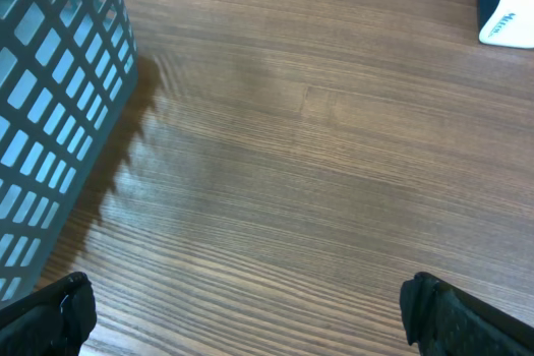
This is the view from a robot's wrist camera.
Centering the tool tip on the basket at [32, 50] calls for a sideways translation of 6 inches to the left.
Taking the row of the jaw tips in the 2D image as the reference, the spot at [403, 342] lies below it.
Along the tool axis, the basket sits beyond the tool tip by 6 inches.
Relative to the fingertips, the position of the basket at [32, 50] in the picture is higher.
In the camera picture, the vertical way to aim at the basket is up.
